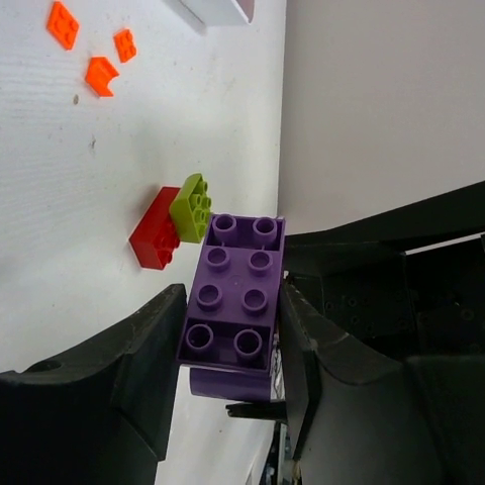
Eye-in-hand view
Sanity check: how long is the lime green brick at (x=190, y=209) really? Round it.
~5 centimeters
